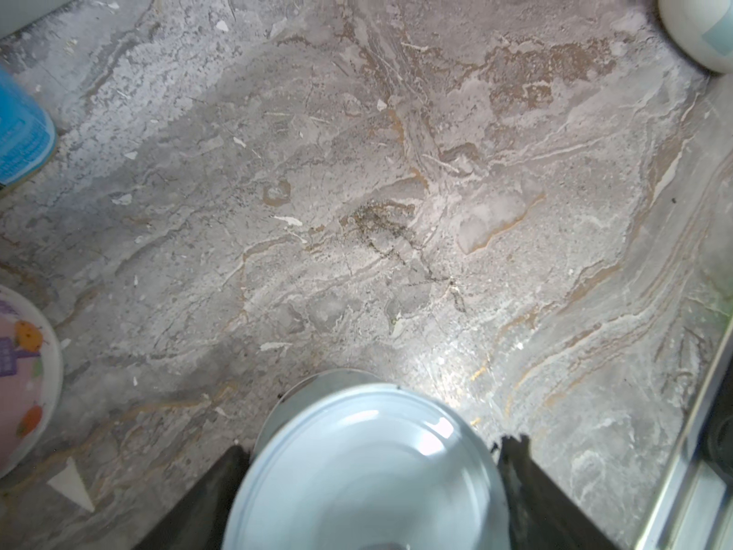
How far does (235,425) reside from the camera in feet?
0.418

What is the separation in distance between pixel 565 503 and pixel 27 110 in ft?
0.662

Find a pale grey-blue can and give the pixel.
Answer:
[368, 475]

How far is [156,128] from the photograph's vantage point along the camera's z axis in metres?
0.142

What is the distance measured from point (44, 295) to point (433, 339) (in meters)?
0.163

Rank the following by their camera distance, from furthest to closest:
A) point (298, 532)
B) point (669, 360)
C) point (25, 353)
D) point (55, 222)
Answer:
point (669, 360) > point (55, 222) > point (25, 353) > point (298, 532)

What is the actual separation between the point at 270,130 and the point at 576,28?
8.88 inches

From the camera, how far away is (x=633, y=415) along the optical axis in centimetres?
17.3

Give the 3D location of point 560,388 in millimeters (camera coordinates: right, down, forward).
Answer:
(106, 58, 165)

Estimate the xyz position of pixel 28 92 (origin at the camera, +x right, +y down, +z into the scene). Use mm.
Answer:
(-141, -71, 132)

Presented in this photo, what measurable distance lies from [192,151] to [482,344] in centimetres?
16.6

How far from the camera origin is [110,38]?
144 mm

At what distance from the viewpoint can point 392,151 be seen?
0.167 meters

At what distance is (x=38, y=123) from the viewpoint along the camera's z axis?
120 millimetres

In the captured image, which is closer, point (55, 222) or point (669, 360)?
point (55, 222)

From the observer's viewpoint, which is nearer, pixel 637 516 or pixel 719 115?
pixel 637 516

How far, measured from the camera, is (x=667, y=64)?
0.234m

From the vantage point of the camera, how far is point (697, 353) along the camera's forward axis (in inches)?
7.56
